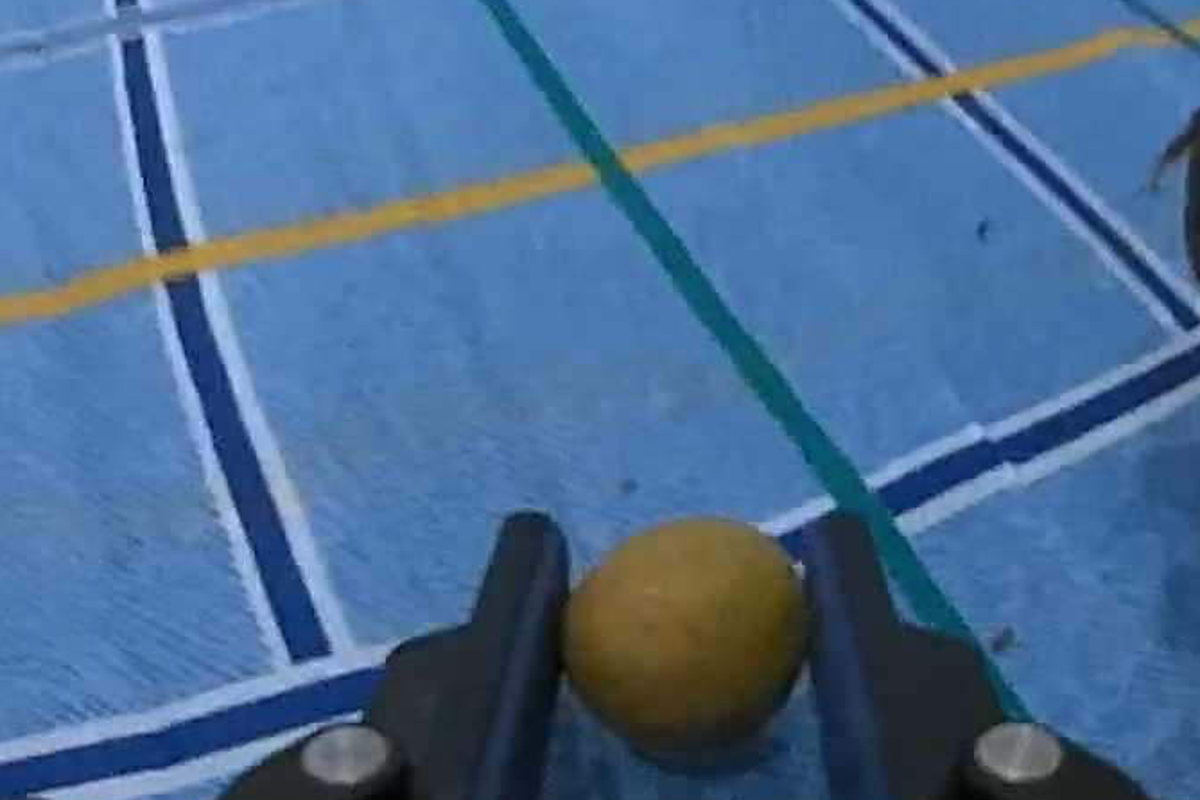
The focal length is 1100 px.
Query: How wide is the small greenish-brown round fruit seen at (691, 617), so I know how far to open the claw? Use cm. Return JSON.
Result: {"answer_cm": 2.6}
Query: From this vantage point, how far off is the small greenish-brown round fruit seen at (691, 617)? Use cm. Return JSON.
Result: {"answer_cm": 10.5}
